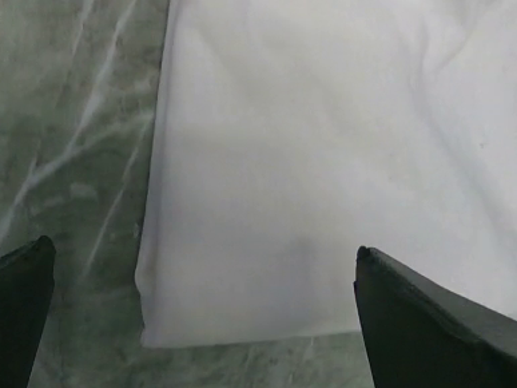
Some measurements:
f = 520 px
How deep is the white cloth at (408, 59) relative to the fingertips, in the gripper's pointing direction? I'd say 0.096 m.
